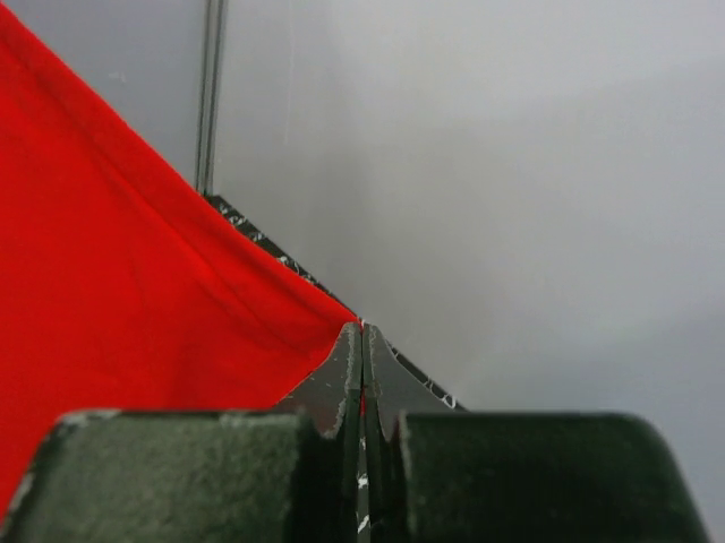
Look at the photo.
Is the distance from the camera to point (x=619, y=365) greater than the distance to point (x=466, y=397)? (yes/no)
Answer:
no
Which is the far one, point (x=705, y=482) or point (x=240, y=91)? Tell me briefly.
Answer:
Point (x=240, y=91), I'd say.
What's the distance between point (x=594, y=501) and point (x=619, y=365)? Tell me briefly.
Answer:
Somewhere around 672 millimeters.
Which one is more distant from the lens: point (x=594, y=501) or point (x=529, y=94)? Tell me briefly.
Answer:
I'd go with point (x=529, y=94).
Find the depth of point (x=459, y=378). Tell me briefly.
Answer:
Close to 801 millimeters.
